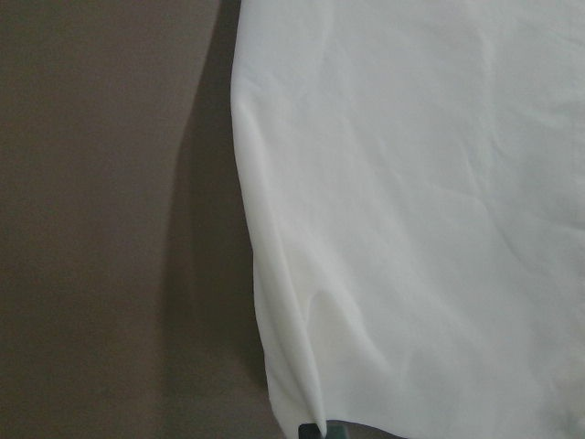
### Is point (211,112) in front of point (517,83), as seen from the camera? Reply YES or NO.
YES

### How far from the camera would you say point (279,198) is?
Somewhere near 21.7 centimeters.

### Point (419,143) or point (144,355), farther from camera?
Point (419,143), I'd say.

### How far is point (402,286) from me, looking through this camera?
24.2 centimeters.

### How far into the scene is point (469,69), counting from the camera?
Somewhere near 29.6 centimeters.

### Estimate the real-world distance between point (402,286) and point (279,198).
Looks like 8.8 centimeters.

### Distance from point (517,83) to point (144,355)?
Roughly 31.1 centimeters in a straight line.

